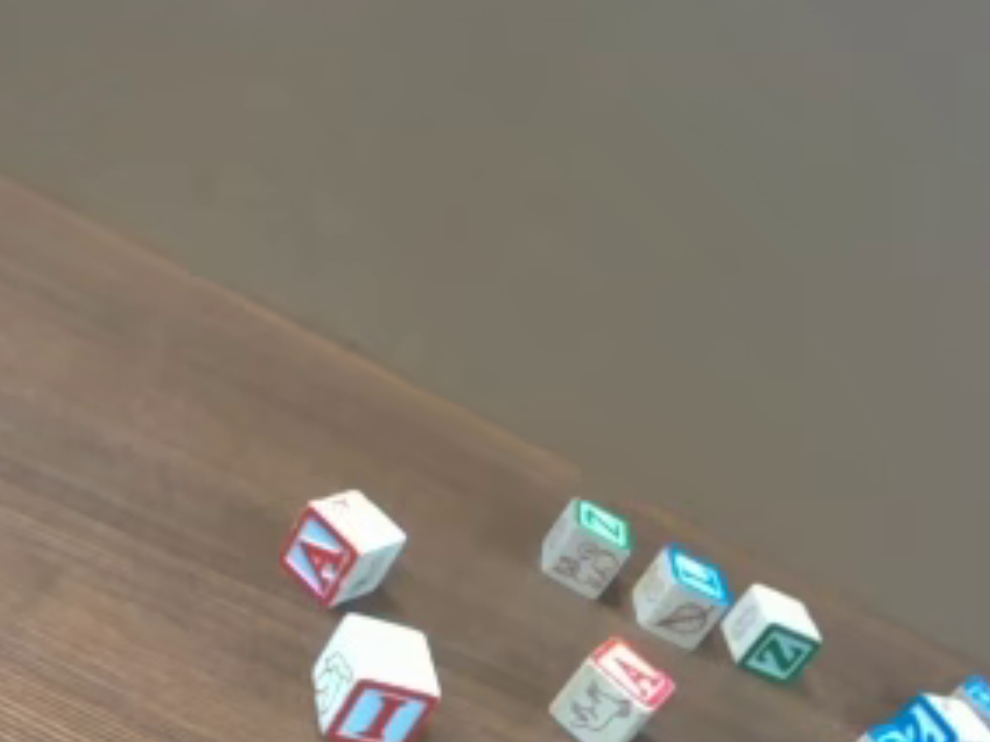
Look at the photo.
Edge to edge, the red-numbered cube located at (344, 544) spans 0.038 m.
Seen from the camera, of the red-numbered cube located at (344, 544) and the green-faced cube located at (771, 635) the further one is the green-faced cube.
